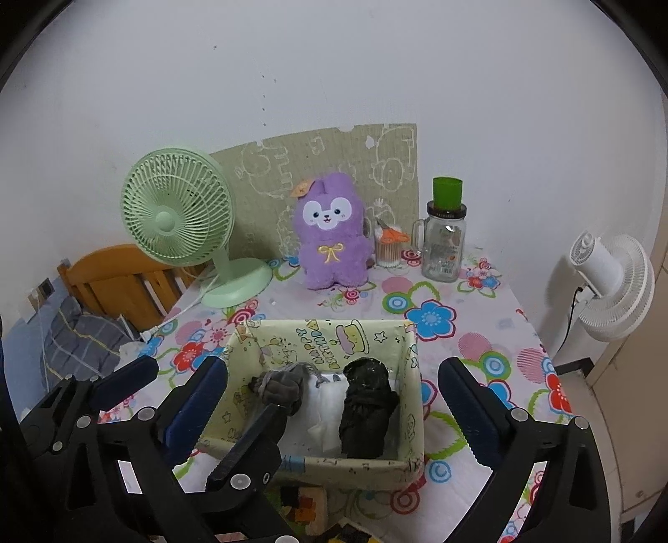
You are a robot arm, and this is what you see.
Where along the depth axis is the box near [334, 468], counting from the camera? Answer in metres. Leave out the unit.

0.15

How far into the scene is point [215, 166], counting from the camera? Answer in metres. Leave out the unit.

0.32

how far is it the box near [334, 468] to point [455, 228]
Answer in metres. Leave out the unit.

0.39

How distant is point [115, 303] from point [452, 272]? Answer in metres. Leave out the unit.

1.14

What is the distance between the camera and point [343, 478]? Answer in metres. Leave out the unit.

0.16

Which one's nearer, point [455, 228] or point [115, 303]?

point [455, 228]

